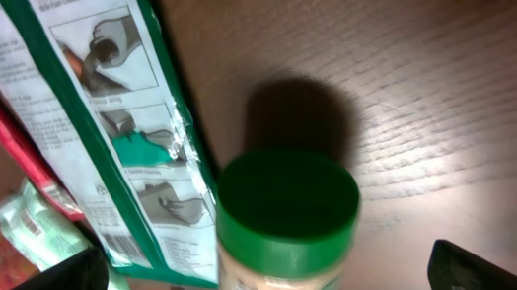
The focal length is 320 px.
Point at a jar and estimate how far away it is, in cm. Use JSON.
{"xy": [284, 245], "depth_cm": 11.9}
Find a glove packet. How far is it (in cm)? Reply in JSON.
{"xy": [97, 107], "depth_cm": 18.0}
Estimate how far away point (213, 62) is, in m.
0.160
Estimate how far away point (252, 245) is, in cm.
12.4
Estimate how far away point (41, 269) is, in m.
0.308
